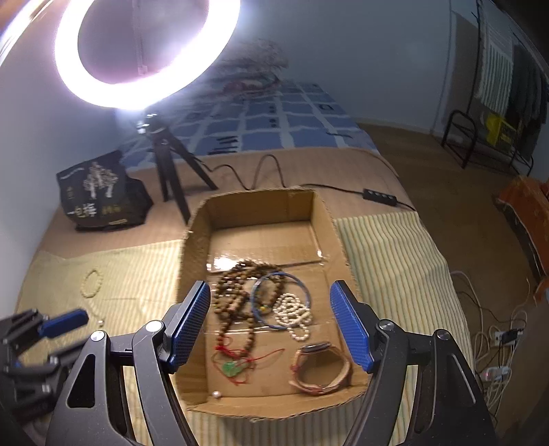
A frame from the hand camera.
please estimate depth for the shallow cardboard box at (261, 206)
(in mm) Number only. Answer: 301
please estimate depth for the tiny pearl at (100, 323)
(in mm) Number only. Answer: 221
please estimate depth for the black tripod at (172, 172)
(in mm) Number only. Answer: 289
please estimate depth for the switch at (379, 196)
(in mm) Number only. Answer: 348
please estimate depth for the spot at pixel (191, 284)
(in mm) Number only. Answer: 223
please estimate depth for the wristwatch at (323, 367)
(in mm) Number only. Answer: 185
